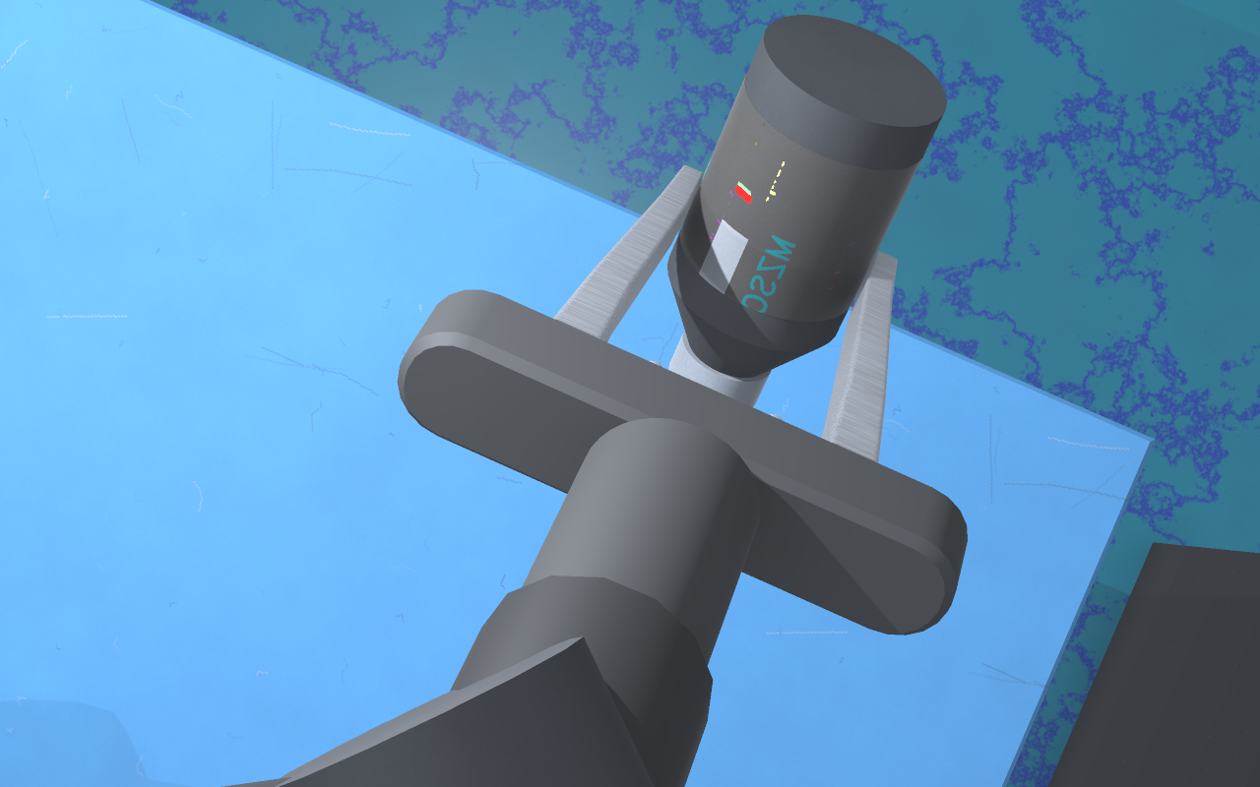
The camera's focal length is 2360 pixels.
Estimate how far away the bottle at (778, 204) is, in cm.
68.7
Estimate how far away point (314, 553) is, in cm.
98.4
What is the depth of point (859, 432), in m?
0.623
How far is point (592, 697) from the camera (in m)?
0.463
